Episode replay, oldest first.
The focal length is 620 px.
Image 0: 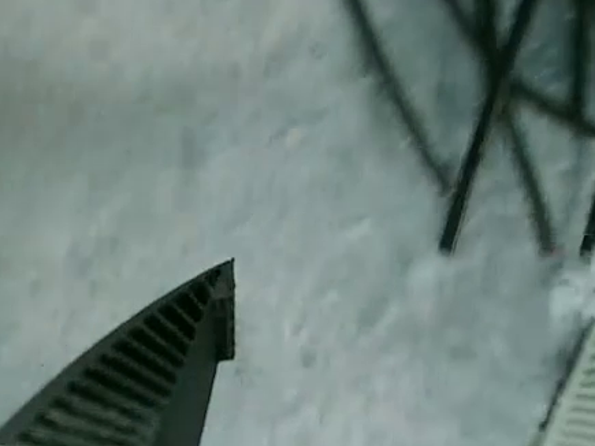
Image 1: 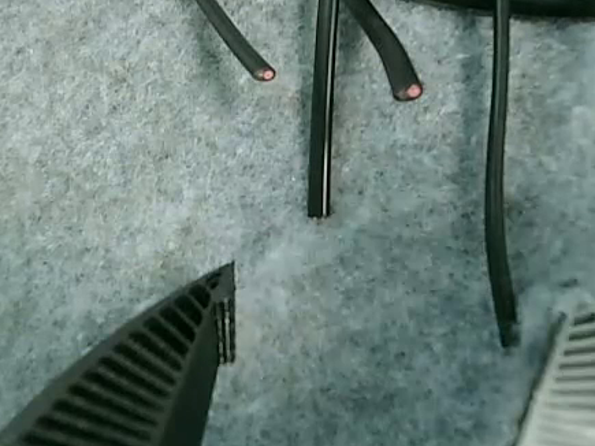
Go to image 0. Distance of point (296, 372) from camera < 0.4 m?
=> yep
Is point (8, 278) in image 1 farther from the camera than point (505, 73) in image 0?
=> nope
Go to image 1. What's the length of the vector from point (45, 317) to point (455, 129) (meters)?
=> 0.110 m
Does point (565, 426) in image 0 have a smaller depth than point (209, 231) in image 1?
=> yep
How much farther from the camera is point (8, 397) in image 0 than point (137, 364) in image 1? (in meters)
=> 0.153 m
